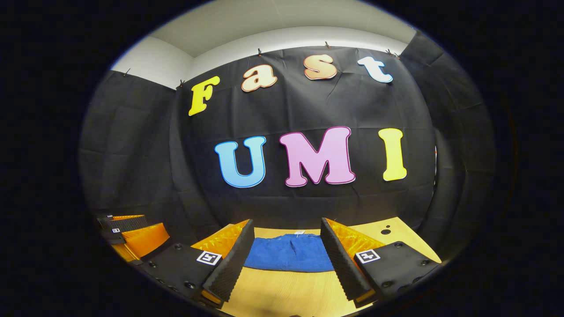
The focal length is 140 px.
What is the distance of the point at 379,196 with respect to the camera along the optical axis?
626 millimetres

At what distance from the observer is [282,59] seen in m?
0.719

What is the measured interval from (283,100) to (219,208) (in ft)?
2.864

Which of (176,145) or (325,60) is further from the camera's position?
(176,145)

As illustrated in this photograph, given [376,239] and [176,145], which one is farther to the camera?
[176,145]

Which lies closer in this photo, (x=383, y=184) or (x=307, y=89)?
(x=383, y=184)

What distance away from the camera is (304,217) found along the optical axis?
748mm

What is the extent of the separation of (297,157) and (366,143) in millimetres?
375

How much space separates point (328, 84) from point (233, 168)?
0.794 meters

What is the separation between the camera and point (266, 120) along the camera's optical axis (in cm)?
75.1

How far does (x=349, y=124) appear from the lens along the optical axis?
2.145 ft

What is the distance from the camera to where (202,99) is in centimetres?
83.6

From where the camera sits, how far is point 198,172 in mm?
846

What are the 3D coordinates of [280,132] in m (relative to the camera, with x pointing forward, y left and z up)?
(0.735, 0.017, 0.176)

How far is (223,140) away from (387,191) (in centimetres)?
101.7

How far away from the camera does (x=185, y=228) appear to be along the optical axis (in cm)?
71.8

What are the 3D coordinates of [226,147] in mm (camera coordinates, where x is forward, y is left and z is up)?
(800, 340, 101)

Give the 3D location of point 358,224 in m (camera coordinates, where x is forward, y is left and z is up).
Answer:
(0.682, -0.445, -0.421)

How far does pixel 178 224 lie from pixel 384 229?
1.313 meters

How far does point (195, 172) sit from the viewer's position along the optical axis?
33.23 inches

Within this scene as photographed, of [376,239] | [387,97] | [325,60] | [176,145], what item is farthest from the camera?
[176,145]

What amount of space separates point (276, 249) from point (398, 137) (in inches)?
36.63

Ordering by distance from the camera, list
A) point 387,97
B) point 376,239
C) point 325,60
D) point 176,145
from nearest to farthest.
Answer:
point 376,239 < point 387,97 < point 325,60 < point 176,145
